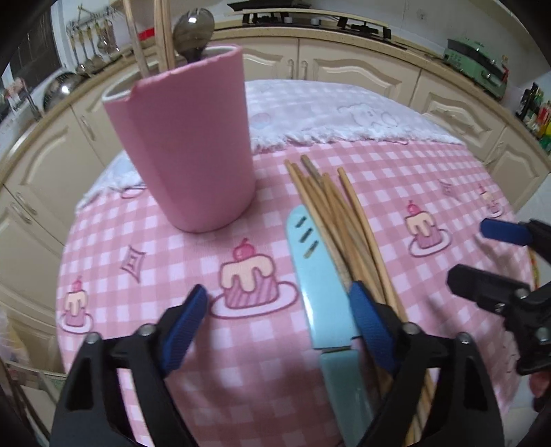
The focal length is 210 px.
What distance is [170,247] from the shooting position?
5.50 inches

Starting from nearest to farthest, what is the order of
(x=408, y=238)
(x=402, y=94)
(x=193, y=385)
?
(x=193, y=385) < (x=408, y=238) < (x=402, y=94)

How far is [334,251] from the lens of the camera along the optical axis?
0.442 ft

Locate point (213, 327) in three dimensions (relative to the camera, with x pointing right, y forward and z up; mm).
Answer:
(-38, 112, -57)

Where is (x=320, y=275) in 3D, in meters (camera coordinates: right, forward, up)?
(0.026, 0.125, -0.028)

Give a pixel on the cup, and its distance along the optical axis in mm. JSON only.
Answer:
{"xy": [183, 144], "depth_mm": 85}

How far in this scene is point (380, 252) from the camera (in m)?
0.13

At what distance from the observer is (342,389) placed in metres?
0.09

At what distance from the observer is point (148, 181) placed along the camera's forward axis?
0.10 meters

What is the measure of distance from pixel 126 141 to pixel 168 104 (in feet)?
0.11

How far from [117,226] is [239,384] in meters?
0.16

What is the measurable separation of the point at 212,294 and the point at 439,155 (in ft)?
0.97

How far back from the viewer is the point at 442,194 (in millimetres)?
167

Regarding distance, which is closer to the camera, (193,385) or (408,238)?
(193,385)

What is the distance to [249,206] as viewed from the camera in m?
0.16

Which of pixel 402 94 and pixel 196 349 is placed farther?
pixel 402 94

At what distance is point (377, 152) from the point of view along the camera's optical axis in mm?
195
